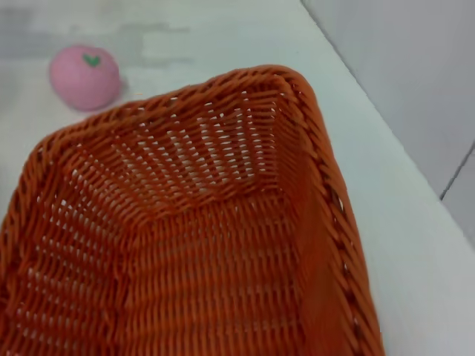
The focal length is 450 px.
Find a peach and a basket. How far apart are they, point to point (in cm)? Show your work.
Peach: pixel (85, 76), depth ≈ 44.3 cm
Basket: pixel (208, 245), depth ≈ 37.6 cm
Gap across the image ≈ 20.0 cm
Depth gap = 44.3 - 37.6 = 6.7 cm
Straight-line distance = √(gap across the image² + depth gap²) = √(20.0² + 6.7²) = 21.1 cm
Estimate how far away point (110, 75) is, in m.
0.46
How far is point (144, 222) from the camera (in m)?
0.40
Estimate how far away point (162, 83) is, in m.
0.52
